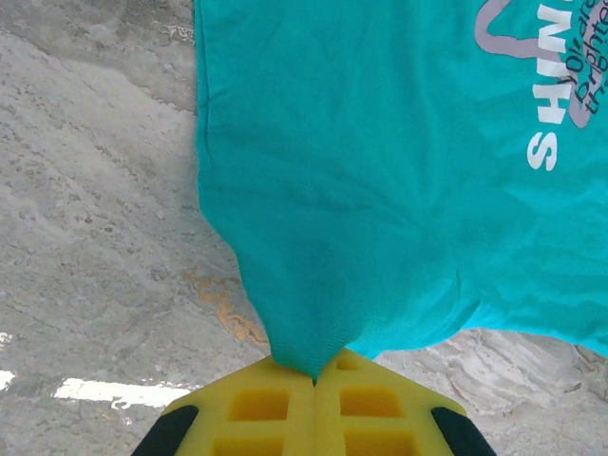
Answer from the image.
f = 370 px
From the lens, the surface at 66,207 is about 14.5 cm away.
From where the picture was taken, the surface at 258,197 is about 17.2 cm away.
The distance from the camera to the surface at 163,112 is 15.7 cm.
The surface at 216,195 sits 16.6 cm from the camera.
